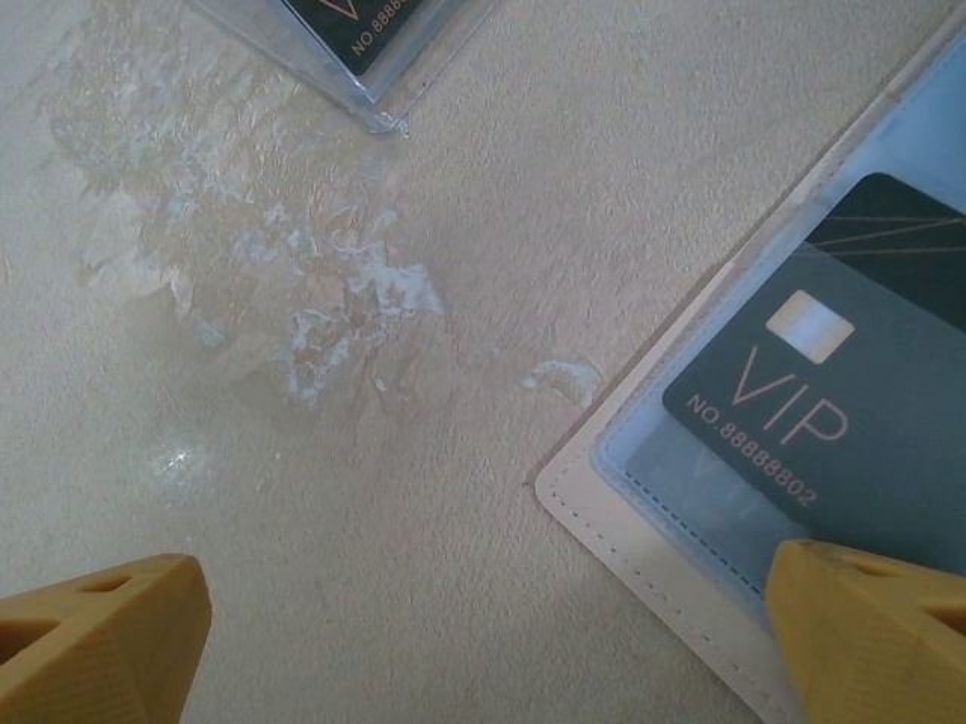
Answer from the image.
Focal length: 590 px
[request] If the box drawn around the black VIP card @ (356, 29) is expanded until it covers the dark credit card @ (826, 392) too, which vertical edge of the box stays where it was, the right or left one?
[reply] Left
[request] Which way does the dark credit card @ (826, 392) slide in the picture if it's pulled toward the black VIP card @ (356, 29), left or right?
[reply] Left
